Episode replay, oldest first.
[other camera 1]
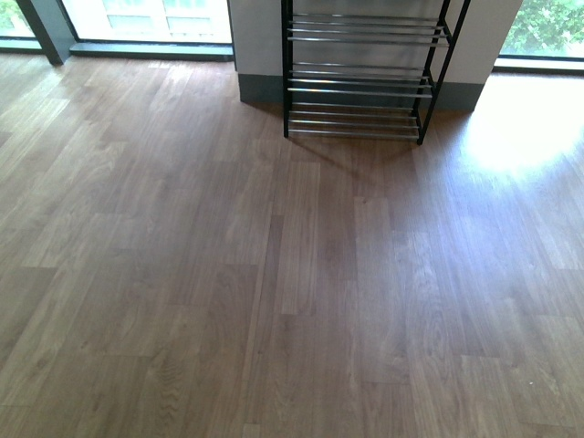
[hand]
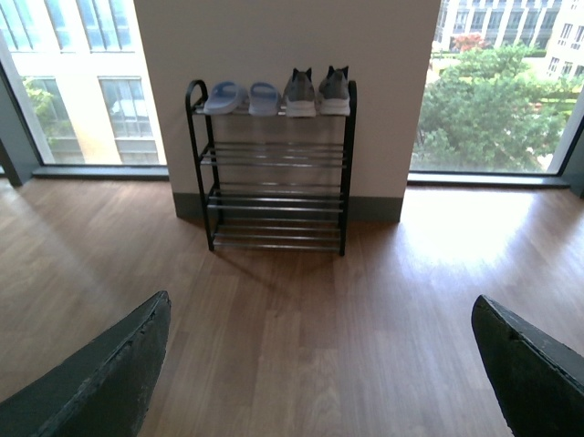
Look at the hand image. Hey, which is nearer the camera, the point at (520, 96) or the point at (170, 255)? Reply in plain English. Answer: The point at (170, 255), it seems.
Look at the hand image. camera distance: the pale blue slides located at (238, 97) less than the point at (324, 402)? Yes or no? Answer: no
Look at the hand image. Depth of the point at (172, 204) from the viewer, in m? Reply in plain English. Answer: I'd say 1.58 m.
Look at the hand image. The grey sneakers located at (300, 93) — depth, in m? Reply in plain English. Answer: Somewhere near 1.06 m.
